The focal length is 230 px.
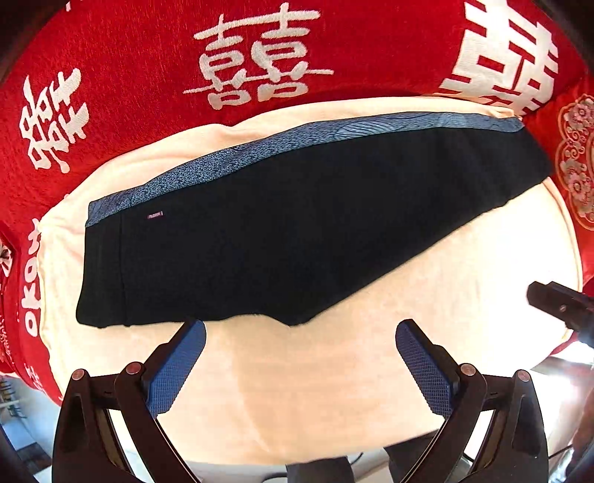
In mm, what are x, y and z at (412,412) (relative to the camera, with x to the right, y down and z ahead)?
(135, 190, 202)

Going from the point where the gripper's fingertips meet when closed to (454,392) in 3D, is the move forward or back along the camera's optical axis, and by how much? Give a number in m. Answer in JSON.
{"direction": "back", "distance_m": 0.079}

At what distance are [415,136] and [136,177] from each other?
40.0cm

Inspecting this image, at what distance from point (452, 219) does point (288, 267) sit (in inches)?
7.71

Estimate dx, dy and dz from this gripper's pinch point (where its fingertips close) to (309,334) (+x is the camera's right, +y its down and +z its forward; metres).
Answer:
(0.010, 0.047, 0.090)

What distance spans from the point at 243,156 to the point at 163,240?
0.448ft

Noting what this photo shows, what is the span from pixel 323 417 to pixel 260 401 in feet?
0.241

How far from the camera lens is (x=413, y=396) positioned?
0.665 ft

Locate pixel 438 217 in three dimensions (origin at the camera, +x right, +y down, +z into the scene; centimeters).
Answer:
(15.6, -4.0, 22.2)

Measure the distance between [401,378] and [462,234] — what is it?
0.594 ft

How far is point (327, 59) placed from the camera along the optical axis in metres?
0.204

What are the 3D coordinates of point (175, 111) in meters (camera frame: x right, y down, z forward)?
(-0.174, -0.199, 0.242)

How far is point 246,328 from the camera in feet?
0.744

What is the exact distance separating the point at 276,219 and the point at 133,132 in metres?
0.268

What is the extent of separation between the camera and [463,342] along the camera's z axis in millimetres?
205

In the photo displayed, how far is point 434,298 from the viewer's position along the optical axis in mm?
215

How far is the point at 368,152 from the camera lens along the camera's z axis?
0.236 metres

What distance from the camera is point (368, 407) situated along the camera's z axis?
206 mm

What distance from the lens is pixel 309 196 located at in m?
0.232

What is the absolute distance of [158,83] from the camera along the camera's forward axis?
0.627 ft

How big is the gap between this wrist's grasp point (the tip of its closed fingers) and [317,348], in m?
0.108

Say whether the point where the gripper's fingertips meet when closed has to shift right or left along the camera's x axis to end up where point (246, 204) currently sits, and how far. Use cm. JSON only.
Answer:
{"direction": "left", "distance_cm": 5.7}
